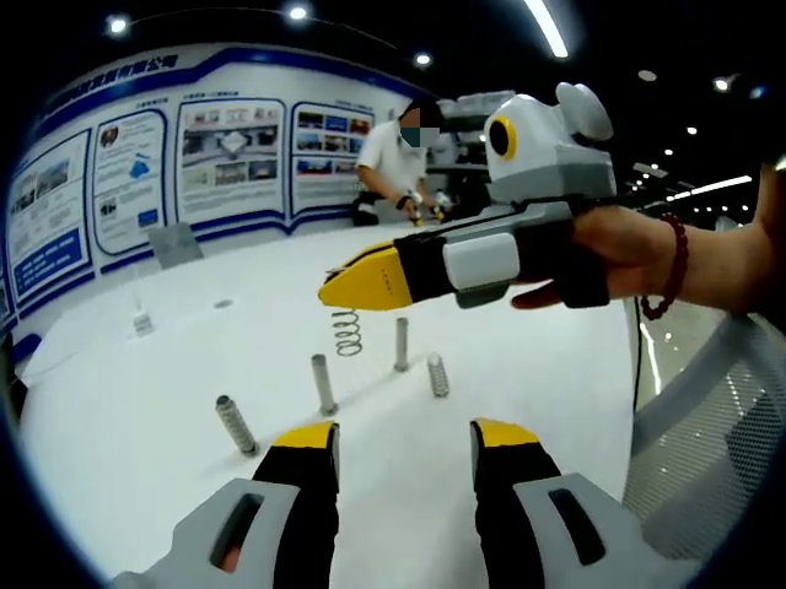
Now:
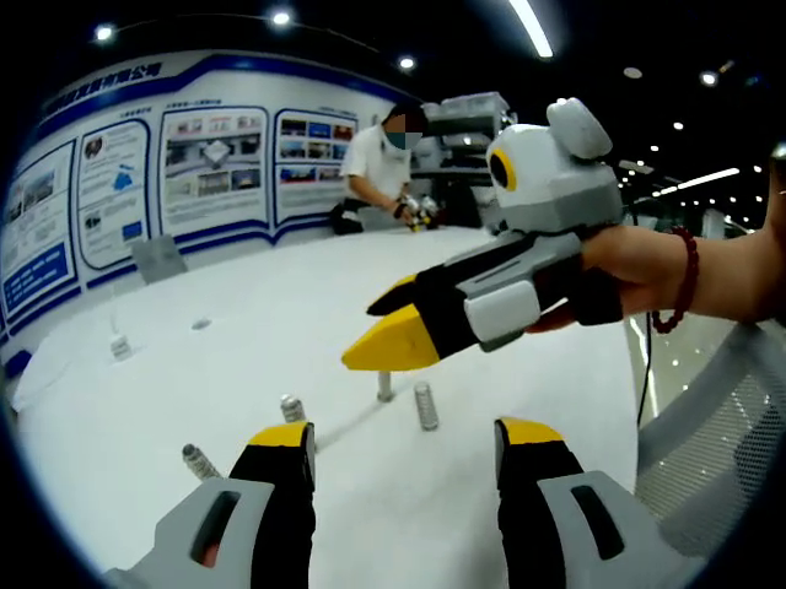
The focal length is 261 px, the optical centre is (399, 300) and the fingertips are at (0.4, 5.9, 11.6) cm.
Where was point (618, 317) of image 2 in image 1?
[605, 299]
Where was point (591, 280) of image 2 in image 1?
[579, 255]
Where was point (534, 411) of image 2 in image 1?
[537, 386]
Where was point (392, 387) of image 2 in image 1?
[408, 359]
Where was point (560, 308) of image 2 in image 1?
[549, 287]
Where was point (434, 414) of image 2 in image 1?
[445, 382]
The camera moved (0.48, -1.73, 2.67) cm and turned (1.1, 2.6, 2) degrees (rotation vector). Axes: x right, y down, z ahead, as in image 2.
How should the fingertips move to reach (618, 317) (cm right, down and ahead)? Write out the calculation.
Same point in image 1: (605, 299)
Lens distortion: too large to triangulate
Depth ~ 12.6 cm
Right of the camera ~ 14.4 cm
Down from the camera ~ 1.1 cm
From the fingertips = (right, down, depth) - fingertips = (14.4, 1.1, 12.6) - (0.4, 5.9, 11.6) = (14.0, -4.8, 1.0) cm
If I closed now, would that point be between the fingertips? no
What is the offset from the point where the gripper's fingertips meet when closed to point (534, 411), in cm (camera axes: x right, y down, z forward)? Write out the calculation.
Same point in image 1: (537, 386)
Lens distortion: too large to triangulate
Depth ~ 21.1 cm
Right of the camera ~ 13.1 cm
Down from the camera ~ 10.7 cm
From the fingertips = (right, down, depth) - fingertips = (13.1, 10.7, 21.1) - (0.4, 5.9, 11.6) = (12.7, 4.8, 9.5) cm
If I closed now, would that point be between the fingertips? no
